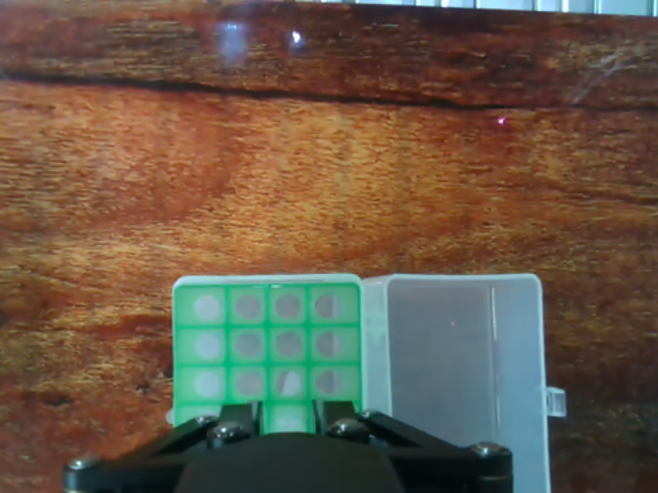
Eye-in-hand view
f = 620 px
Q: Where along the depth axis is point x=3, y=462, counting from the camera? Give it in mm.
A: About 398 mm
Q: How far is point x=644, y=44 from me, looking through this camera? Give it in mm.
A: About 420 mm
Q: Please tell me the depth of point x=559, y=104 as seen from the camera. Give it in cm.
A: About 41.7 cm
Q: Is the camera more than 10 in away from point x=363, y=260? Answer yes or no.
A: Yes
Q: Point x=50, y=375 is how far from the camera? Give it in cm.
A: About 40.0 cm
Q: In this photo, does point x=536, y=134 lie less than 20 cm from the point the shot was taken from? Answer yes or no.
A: No
